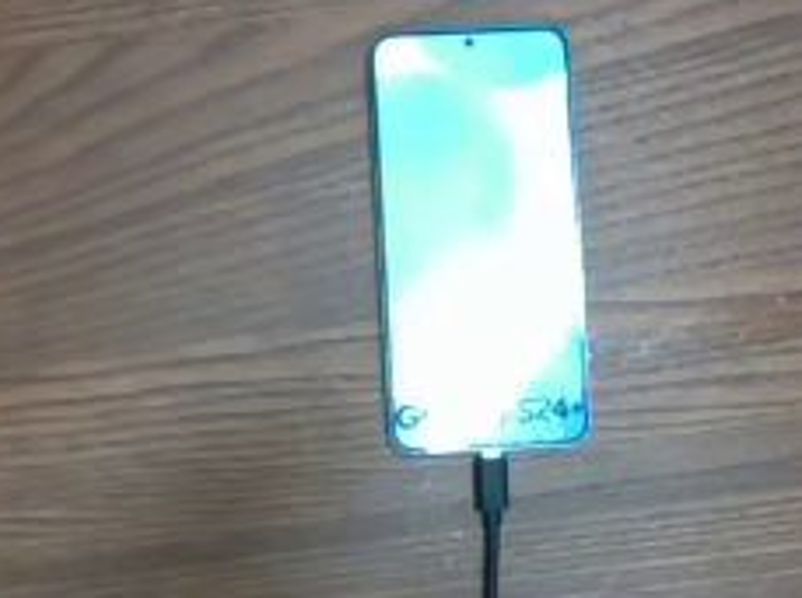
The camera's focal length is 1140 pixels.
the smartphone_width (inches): 2.9
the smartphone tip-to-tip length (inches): 6.3
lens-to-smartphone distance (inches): 16.8
